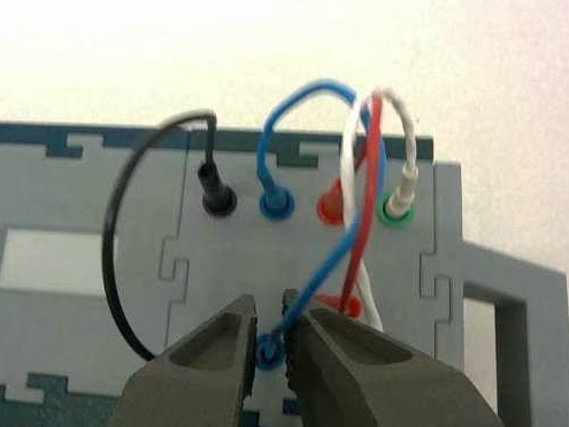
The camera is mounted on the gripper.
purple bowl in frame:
N
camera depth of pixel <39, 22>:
12 inches
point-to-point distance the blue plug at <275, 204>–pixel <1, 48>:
10 inches
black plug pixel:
<217, 199>
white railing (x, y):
no white railing in view
